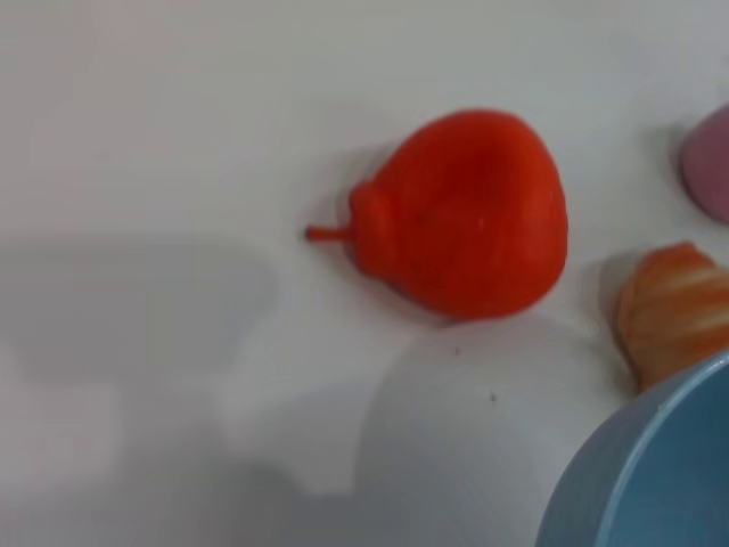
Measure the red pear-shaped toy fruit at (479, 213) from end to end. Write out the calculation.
Real size ≈ 7.9 cm
Opposite edges: (396, 288), (548, 152)
Apparent size = √((548 - 396)² + (288 - 152)²) = 204 px
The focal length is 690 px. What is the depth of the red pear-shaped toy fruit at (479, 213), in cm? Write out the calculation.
Distance = focal length × real size / apparent size = 690 × 7.9 / 204 = 26.7 cm
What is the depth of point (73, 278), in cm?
25.2
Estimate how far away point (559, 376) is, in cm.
30.5
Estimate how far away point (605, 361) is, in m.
0.316
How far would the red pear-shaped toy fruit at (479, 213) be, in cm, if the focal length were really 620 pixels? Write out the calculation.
Distance = focal length × real size / apparent size = 620 × 7.9 / 204 = 24.0 cm
